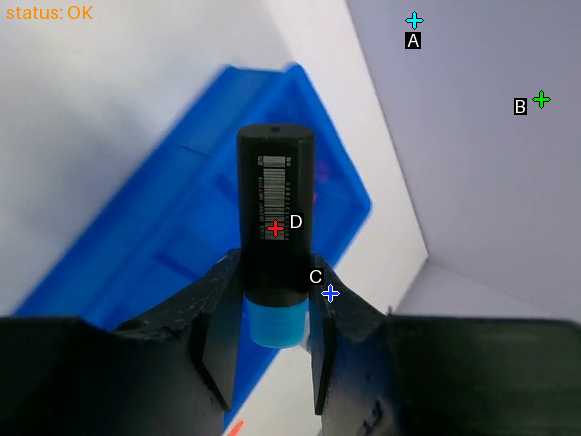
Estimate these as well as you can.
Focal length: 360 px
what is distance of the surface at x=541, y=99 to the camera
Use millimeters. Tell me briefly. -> About 345 millimetres.
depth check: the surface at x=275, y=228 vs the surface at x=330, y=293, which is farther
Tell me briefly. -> I think the surface at x=275, y=228.
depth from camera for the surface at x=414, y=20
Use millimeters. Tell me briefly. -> Looks like 356 millimetres.
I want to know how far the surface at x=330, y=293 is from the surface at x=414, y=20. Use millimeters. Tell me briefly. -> That's roughly 359 millimetres.
